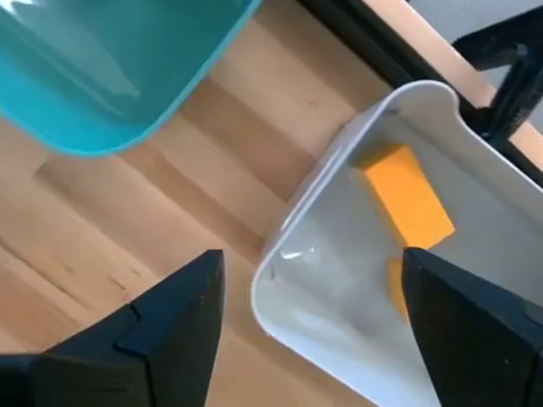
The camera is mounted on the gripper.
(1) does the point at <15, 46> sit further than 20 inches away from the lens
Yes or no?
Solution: no
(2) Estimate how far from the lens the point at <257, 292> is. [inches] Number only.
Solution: 8.1
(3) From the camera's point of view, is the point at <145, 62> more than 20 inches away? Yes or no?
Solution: no
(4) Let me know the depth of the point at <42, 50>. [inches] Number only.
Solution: 9.7
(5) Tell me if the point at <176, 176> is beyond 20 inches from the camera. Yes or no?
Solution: no
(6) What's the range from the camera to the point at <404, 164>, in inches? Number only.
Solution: 9.5
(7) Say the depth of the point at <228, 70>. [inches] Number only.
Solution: 10.3
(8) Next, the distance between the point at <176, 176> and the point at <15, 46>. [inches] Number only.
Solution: 4.6
